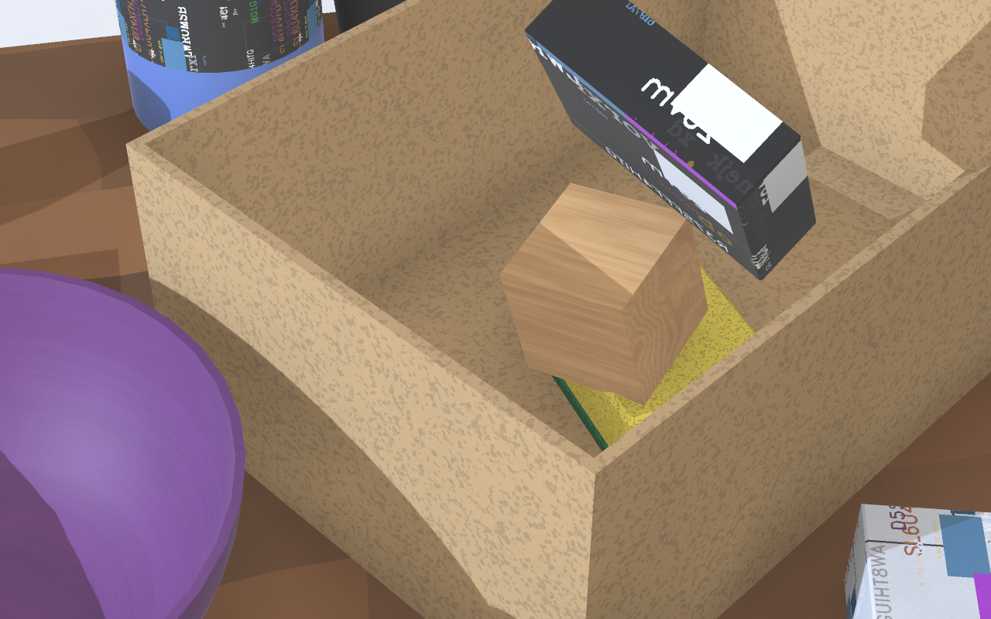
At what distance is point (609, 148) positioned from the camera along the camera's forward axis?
0.56 metres

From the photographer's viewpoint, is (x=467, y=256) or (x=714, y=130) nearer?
(x=714, y=130)

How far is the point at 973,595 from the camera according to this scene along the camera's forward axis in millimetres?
499

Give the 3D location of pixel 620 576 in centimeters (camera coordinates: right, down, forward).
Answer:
(3.5, 7.5, 46.8)

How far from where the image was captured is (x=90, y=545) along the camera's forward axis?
55.3 centimetres

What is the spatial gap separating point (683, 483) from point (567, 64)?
129 mm

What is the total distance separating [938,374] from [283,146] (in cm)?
24.1

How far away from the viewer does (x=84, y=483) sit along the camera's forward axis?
561mm

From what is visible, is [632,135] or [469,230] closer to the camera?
[632,135]

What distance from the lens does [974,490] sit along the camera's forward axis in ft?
1.91

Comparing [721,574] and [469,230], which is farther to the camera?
[469,230]

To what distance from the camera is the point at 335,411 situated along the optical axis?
51.4 centimetres

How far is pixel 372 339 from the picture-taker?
18.71 inches

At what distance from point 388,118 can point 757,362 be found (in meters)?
0.20

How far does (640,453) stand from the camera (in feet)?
1.44

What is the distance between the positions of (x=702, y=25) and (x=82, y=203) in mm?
279

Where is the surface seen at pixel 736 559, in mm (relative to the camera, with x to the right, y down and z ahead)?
(76, 79, 528)
